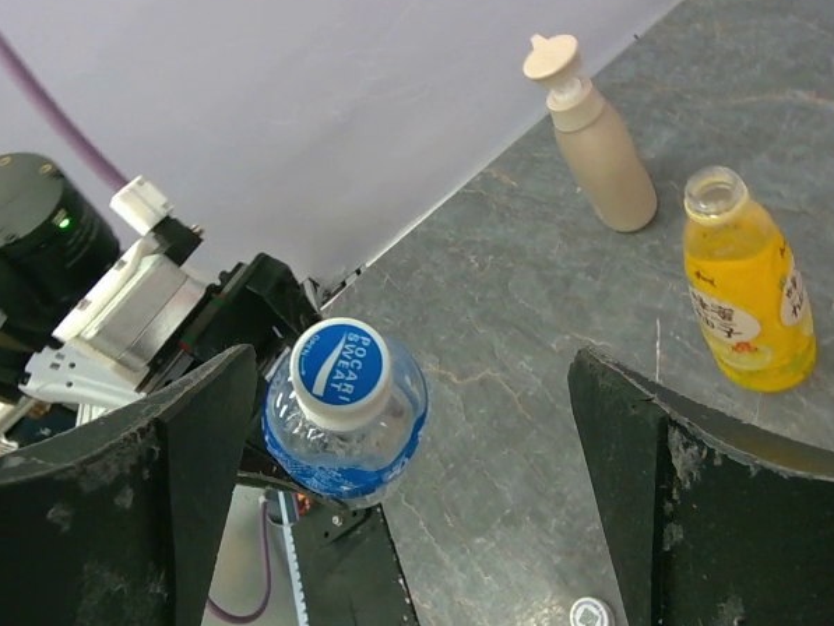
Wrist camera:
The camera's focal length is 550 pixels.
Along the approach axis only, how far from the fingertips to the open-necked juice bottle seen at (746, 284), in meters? 0.122 meters
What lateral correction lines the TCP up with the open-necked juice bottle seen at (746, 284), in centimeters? 19.5 centimeters right
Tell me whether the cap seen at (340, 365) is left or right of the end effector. left
